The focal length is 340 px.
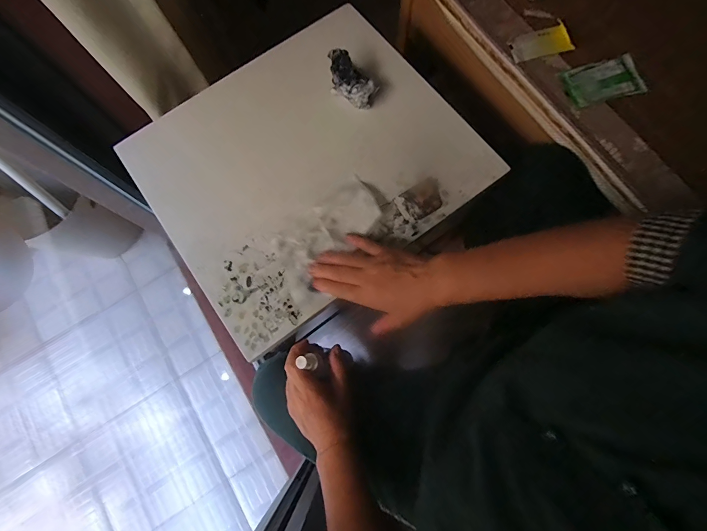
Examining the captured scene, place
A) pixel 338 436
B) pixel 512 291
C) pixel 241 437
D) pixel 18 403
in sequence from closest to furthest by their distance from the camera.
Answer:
pixel 512 291 < pixel 338 436 < pixel 241 437 < pixel 18 403

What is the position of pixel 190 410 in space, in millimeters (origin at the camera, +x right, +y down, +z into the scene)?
(-440, 392, 927)

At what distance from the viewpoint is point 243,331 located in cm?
44.2

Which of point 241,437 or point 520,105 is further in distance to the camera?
point 241,437

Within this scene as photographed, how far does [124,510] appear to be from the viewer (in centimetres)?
92.1

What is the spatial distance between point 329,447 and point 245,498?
0.661 meters

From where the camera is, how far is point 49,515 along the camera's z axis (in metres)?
0.951

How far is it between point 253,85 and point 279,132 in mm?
95

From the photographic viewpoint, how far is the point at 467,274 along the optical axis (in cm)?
35.4

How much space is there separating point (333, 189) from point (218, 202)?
0.534 ft

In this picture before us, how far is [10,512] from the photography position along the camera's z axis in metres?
0.934

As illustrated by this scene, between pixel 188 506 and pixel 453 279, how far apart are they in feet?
3.238

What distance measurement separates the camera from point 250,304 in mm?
450

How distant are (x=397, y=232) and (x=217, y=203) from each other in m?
0.256

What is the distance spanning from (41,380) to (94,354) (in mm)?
156

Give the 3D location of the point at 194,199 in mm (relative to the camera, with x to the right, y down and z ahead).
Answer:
(-226, -93, 487)

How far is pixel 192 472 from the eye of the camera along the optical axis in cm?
93.2

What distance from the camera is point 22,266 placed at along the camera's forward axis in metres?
1.090

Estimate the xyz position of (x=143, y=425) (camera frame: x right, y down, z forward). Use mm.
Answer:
(-592, 450, 966)

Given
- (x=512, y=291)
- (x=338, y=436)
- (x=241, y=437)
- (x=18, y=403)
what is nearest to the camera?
(x=512, y=291)

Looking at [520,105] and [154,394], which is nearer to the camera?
[520,105]

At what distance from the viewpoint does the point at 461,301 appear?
36.0cm

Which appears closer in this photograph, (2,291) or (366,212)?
(366,212)
